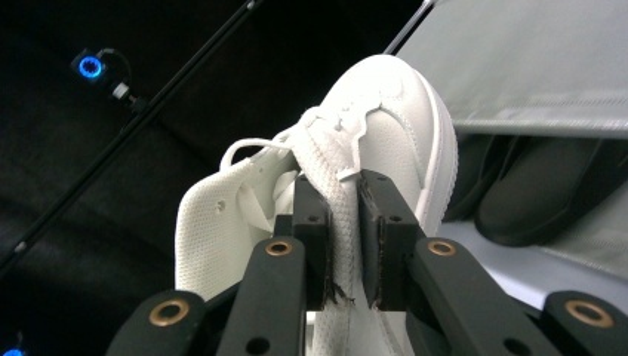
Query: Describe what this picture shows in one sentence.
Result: A black gripper holds a white lace-up shoe by its tongue, with a dark backdrop on the left and grey material on the right.
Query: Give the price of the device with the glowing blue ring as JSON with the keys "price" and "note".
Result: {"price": null, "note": "The price can't be told from the photo."}
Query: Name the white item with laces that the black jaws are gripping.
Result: A white shoe
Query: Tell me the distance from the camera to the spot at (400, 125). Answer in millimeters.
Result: That's 153 mm.
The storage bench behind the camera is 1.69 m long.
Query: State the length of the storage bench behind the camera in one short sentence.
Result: The storage bench is 1.69 m long.
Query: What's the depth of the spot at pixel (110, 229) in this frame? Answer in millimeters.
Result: Depth: 1128 mm.
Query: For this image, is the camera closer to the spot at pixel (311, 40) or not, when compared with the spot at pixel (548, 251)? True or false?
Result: false
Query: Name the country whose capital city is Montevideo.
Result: Uruguay
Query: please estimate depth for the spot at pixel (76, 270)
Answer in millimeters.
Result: I'd say 1103 mm.
